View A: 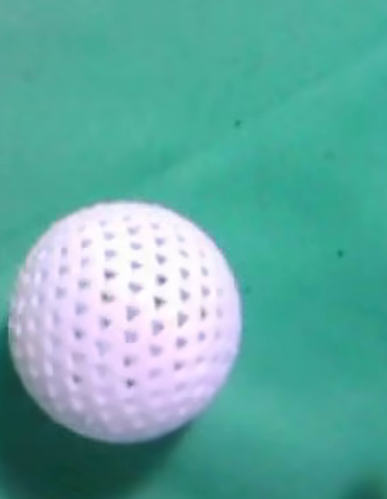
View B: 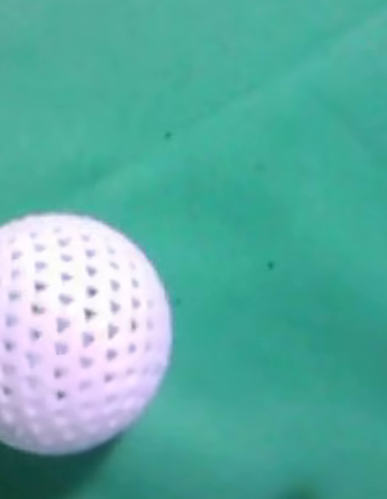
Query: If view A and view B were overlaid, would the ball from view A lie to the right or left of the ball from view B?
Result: Right.
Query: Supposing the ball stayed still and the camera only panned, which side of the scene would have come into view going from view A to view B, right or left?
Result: Right.
